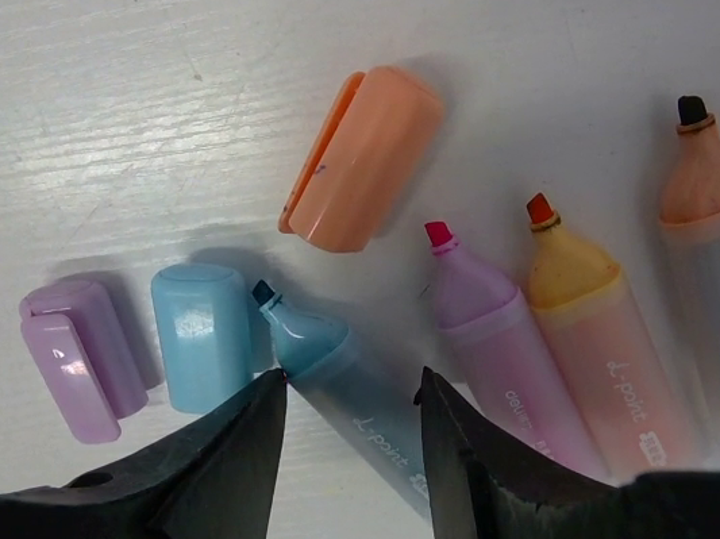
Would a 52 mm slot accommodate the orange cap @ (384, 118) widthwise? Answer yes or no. yes
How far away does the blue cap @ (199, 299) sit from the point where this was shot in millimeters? 131 mm
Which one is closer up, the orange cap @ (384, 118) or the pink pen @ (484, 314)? the orange cap
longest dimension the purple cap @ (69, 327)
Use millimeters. 46 mm
